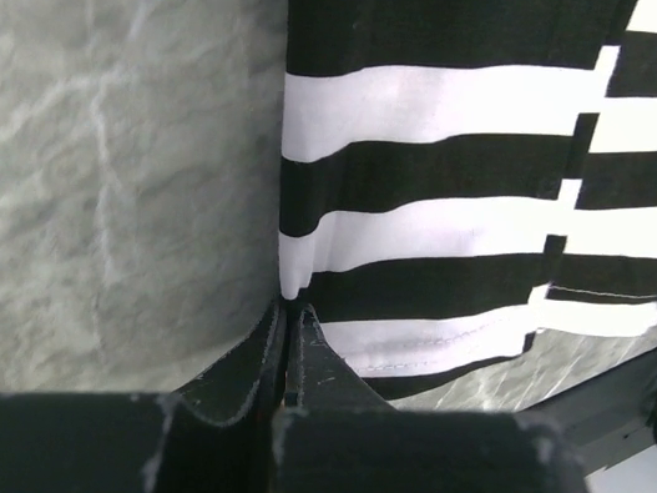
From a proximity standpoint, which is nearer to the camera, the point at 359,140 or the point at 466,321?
the point at 359,140

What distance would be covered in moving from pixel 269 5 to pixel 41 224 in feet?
0.232

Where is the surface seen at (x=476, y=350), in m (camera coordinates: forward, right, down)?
(0.170, 0.051, 0.036)

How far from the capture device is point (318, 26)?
10.4 centimetres

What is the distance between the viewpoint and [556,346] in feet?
0.792

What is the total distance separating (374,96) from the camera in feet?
0.391

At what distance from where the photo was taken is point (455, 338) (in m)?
0.164

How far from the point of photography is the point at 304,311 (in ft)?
0.435

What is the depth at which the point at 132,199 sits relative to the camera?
11.4 cm

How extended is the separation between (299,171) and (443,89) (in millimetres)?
43

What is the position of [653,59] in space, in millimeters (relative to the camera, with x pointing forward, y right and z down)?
(150, 98, -56)

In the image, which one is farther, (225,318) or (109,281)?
(225,318)

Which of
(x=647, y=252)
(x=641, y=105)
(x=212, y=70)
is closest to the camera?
(x=212, y=70)

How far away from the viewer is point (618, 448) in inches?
13.84

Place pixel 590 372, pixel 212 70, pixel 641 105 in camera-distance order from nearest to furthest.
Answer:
pixel 212 70
pixel 641 105
pixel 590 372

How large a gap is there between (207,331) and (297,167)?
2.35 inches

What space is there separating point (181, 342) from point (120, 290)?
0.027m

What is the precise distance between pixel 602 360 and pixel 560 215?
0.153 m

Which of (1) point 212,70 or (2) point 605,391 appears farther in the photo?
(2) point 605,391

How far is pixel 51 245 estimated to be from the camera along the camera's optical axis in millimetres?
112

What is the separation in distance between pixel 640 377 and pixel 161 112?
0.322 meters

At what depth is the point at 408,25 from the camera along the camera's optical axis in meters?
0.114

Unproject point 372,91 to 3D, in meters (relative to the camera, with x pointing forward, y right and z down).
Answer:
(0.118, 0.010, -0.037)
